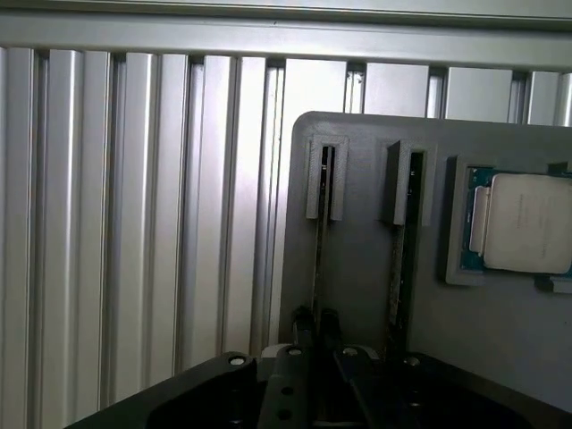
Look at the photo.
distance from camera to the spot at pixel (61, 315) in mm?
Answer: 184 millimetres
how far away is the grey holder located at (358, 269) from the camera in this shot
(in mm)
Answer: 166 millimetres
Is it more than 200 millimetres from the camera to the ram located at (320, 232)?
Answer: no
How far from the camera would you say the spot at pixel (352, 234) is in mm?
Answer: 165 millimetres
